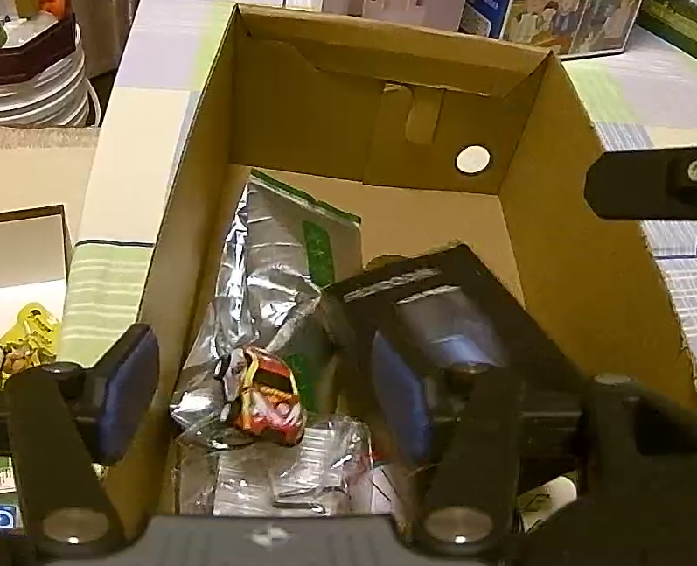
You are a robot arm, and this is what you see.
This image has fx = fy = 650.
Q1. How far back from the lens is the spot at pixel column 197, row 415? I need it in cm. Return JSON.
A1. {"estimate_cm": 28.6}

Q2. Depth reading at the spot at pixel column 170, row 272? I need it in cm. Return JSON.
A2. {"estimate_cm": 26.9}

Q3. Depth of the spot at pixel column 5, row 15 from the viewer? I need it in cm. Return JSON.
A3. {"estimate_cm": 91.4}

Q4. What's the 3D distance the spot at pixel column 645, row 328 to the spot at pixel column 26, row 466? I need it in cm. Return JSON.
A4. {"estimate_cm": 27.0}

Q5. If I'm looking through this camera, how far away is the spot at pixel column 26, row 466? I need it in cm. Return JSON.
A5. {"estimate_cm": 7.0}

Q6. The spot at pixel column 5, row 15 is how far from the spot at pixel column 197, row 415? I need it in cm. Return JSON.
A6. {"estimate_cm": 94.7}

Q7. Next: depth of the spot at pixel column 645, row 328 minus depth of the spot at pixel column 635, row 503. I need it in cm. Return JSON.
A7. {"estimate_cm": 21.1}

Q8. How far do you reckon the spot at pixel column 170, row 272 is from the spot at pixel column 635, row 503? I need it in cm. Return JSON.
A8. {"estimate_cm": 23.2}

